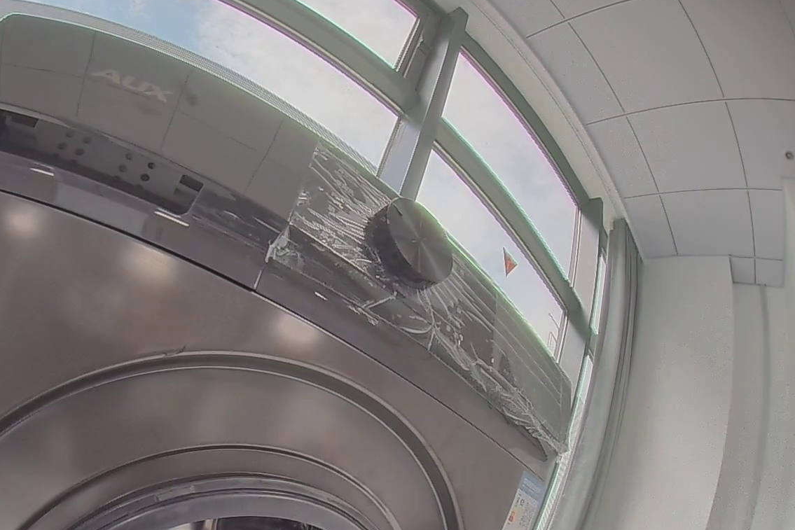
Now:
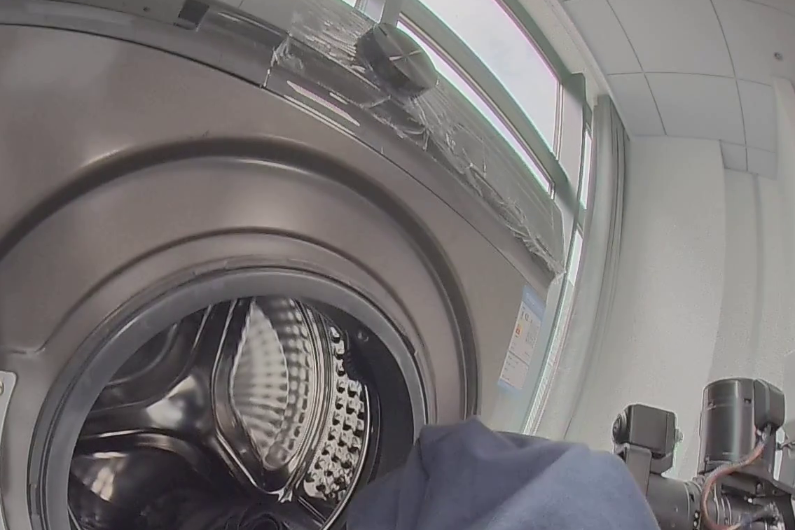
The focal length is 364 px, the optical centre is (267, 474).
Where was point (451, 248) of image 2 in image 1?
[445, 449]
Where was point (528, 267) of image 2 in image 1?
[529, 453]
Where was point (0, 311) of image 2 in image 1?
out of view
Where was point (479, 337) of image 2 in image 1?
out of view
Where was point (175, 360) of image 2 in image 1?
hidden
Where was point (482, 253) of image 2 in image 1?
[480, 449]
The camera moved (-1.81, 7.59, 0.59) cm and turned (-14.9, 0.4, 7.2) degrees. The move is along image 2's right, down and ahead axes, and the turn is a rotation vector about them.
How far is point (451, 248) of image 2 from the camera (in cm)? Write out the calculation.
Match in image 1: (445, 449)
Lens distortion: too large to triangulate
Depth by eye ≈ 23.5 cm
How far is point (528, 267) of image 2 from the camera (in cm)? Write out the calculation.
Match in image 1: (529, 453)
Lens distortion: too large to triangulate
Depth by eye ≈ 28.1 cm
